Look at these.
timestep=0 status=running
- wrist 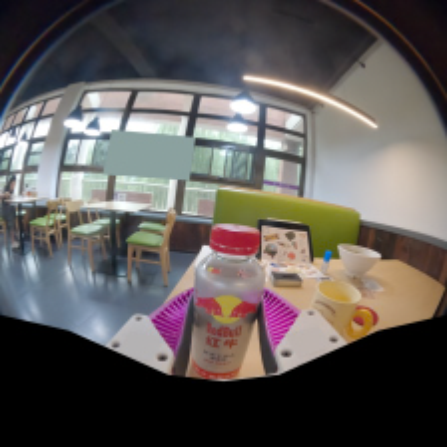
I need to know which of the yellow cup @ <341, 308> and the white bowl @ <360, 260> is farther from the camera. the white bowl
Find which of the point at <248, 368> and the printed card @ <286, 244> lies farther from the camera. the printed card @ <286, 244>
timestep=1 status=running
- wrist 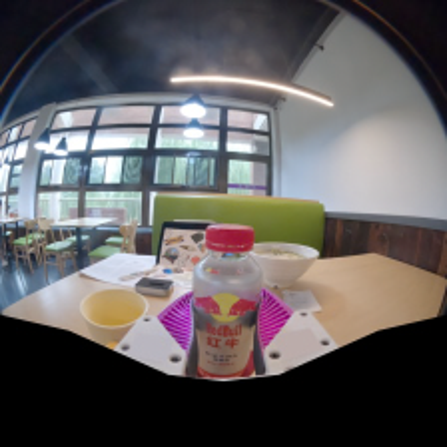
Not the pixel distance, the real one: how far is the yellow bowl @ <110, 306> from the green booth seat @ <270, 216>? approx. 1.14 m
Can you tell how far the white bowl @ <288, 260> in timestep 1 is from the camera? approx. 0.35 m
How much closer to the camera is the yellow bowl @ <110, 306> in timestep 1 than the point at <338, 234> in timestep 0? 1.06 m
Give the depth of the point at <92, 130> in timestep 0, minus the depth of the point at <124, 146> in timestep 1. -0.92 m
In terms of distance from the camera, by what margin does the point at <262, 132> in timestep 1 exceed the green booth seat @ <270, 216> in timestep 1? approx. 1.83 m
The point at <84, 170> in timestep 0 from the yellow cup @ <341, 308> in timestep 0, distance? approx. 3.65 m
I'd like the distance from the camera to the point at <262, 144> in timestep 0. approx. 2.95 m
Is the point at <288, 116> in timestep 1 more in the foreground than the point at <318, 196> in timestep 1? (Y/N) N
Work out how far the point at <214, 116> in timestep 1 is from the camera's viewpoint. approx. 2.90 m
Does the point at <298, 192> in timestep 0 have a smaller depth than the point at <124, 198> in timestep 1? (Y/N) N
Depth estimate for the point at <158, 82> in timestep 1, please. approx. 2.21 m
